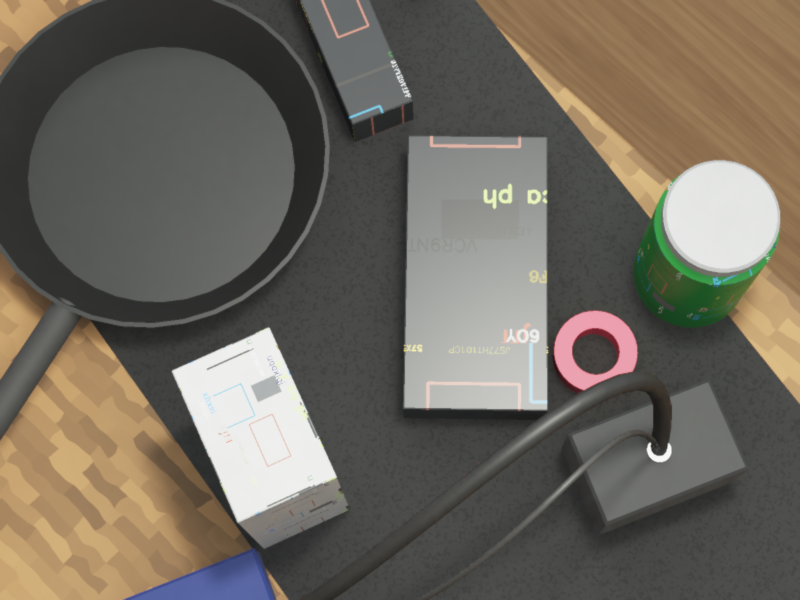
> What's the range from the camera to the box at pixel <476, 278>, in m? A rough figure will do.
Around 1.16 m
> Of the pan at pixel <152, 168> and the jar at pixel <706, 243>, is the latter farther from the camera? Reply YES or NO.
NO
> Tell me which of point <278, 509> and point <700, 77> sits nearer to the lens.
Point <278, 509>
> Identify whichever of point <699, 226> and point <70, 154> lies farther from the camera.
Point <70, 154>
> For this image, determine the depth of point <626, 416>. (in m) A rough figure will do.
Around 1.11 m
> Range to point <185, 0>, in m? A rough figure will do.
Around 1.21 m
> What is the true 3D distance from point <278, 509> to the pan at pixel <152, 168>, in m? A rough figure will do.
Around 0.31 m
